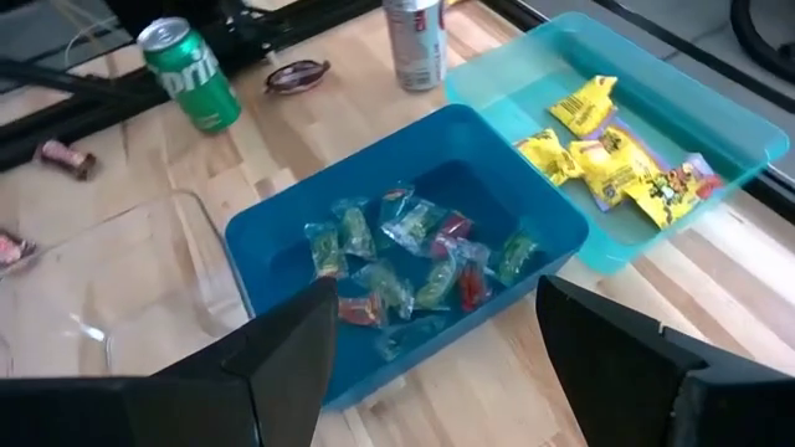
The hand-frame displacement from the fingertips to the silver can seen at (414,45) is 0.1 in left, 3.3 in up and 15.5 in forward.
